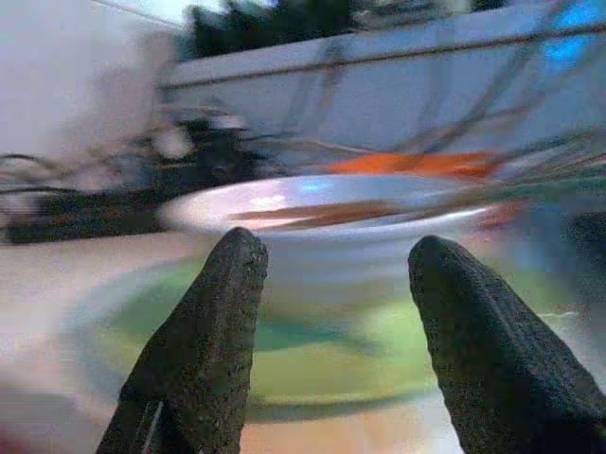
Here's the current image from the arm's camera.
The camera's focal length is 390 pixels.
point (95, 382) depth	0.18 m
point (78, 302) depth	0.27 m
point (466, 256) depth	0.08 m
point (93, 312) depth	0.25 m
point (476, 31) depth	0.49 m
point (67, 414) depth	0.17 m
